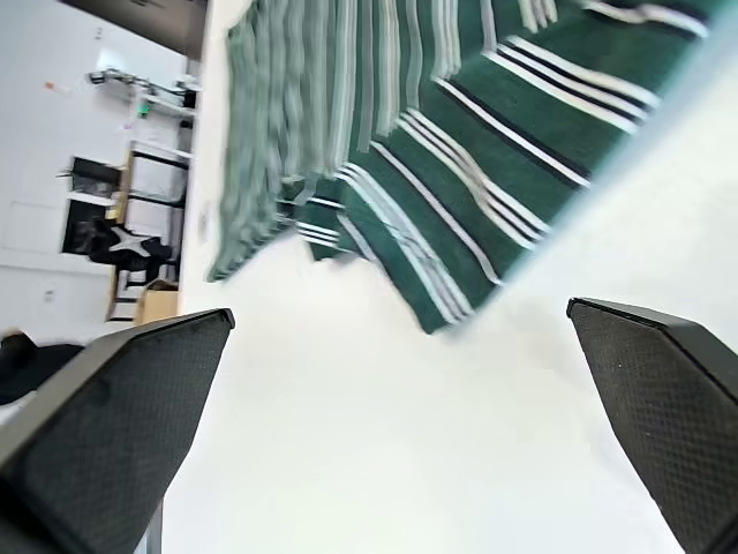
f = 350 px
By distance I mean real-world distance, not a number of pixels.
- the spot at 479,279 ↔ the spot at 529,307 distance: 2.4 cm.
- which nearer the spot at 527,98 or the spot at 449,121: The spot at 527,98.
- deeper of the spot at 369,279 and the spot at 529,307: The spot at 369,279.
- measured depth of the spot at 479,279: 14.7 cm.
- sensor-to-spot at 465,21 distance: 15.9 cm.
- the spot at 480,275 distance from viewpoint: 14.7 cm.
